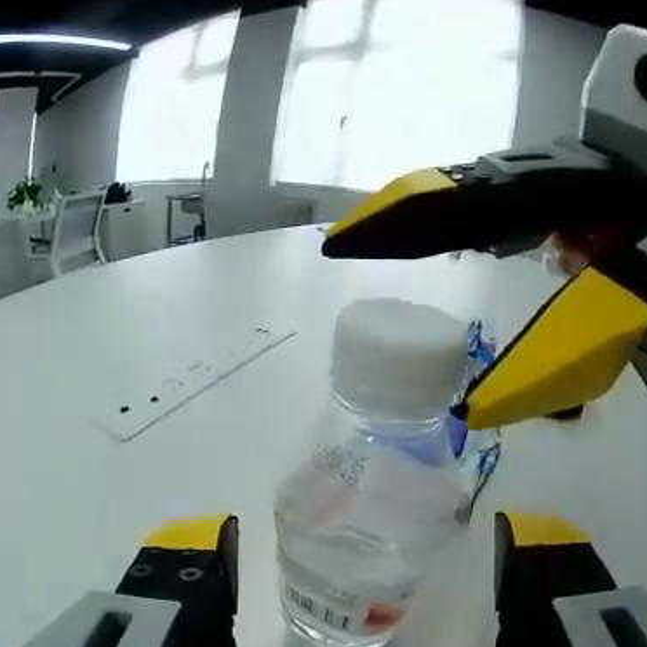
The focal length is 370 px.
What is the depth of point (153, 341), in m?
0.41
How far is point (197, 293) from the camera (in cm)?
59.1
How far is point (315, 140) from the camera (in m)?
2.45
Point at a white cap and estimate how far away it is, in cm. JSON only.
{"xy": [400, 350], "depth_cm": 7.5}
